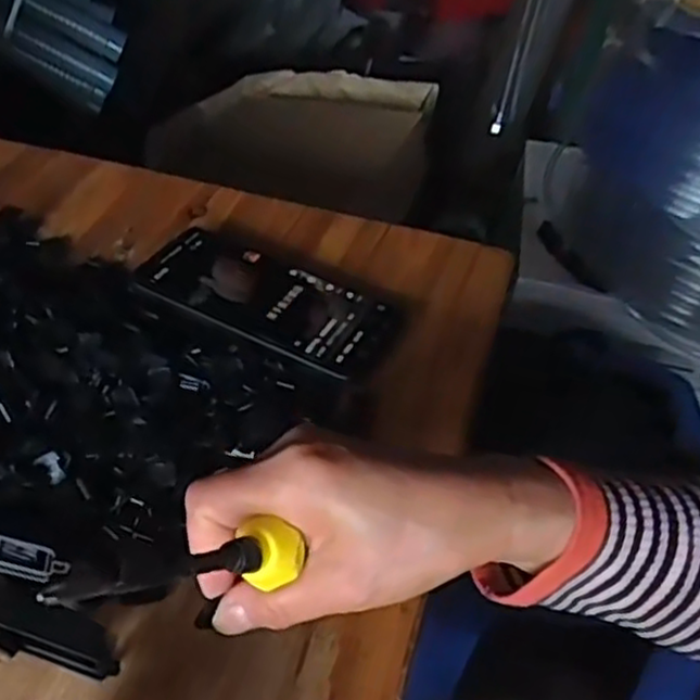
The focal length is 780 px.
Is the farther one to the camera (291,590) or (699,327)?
(699,327)

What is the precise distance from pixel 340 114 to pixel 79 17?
1.295 feet

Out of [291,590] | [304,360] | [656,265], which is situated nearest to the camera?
[291,590]

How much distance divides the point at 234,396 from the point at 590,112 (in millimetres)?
908

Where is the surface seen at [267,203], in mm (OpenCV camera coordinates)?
(-64, -110, 588)

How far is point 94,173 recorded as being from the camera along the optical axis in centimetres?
60.0

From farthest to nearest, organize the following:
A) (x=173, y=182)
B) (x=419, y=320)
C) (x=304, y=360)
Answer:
(x=173, y=182)
(x=419, y=320)
(x=304, y=360)

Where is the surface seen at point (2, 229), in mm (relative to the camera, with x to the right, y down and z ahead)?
(-249, -86, 534)

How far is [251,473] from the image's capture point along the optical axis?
27.5cm

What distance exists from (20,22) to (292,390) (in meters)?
0.609

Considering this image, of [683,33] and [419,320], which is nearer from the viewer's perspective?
[419,320]

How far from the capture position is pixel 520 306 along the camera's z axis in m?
0.956

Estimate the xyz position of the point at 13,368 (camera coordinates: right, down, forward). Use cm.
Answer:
(-18.0, 1.0, 39.7)

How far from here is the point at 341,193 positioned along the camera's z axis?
1219 mm

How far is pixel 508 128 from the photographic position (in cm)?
125.8

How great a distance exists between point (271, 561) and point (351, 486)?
0.038 metres

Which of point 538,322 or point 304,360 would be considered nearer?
point 304,360

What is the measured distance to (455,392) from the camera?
46.6 cm

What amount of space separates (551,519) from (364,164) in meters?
0.943

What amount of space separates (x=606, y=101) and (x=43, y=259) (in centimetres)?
85.7

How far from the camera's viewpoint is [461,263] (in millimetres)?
560

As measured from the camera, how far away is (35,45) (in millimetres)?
823

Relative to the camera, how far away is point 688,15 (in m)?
0.779
